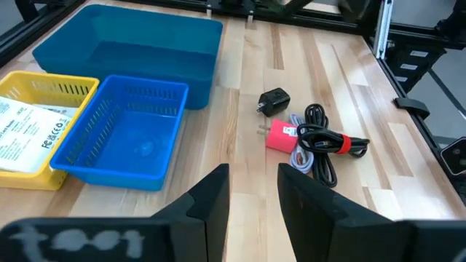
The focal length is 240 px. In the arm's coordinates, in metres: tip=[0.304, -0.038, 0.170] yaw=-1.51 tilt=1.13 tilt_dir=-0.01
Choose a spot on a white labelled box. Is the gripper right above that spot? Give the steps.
White labelled box: pixel (22, 135)
Spot straight below the gripper: below the picture
Offset right in the picture: about -0.225 m
Offset up in the picture: about 0.113 m
Picture right, in the arm's axes = (cos(yaw), sin(yaw)) = (cos(-1.51), sin(-1.51)) = (0.061, -0.998)
Picture up, in the arm's axes = (-sin(yaw), cos(yaw)) = (0.998, 0.061)
Move = offset right * picture right + offset up * picture up = -0.225 * (0.061, -0.998) + 0.113 * (0.998, 0.061) = (0.099, 0.231) m
Target = tip + move = (0.304, -0.038) + (0.099, 0.231) = (0.403, 0.193) m
Distance to move = sqrt(0.099^2 + 0.231^2) = 0.251 m
Lined up (within 0.02 m)? 0.251 >= 0.02, so no
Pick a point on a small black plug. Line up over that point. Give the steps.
Small black plug: pixel (274, 100)
Spot straight below the gripper: below the picture
Offset right in the picture: about 0.070 m
Offset up in the picture: about 0.232 m
Picture right, in the arm's axes = (cos(yaw), sin(yaw)) = (cos(-1.51), sin(-1.51)) = (0.061, -0.998)
Picture up, in the arm's axes = (-sin(yaw), cos(yaw)) = (0.998, 0.061)
Move = offset right * picture right + offset up * picture up = 0.070 * (0.061, -0.998) + 0.232 * (0.998, 0.061) = (0.236, -0.056) m
Target = tip + move = (0.304, -0.038) + (0.236, -0.056) = (0.540, -0.094) m
Distance to move = sqrt(0.236^2 + (-0.056)^2) = 0.243 m
Lined up before the move (within 0.02 m)? 0.243 >= 0.02, so no
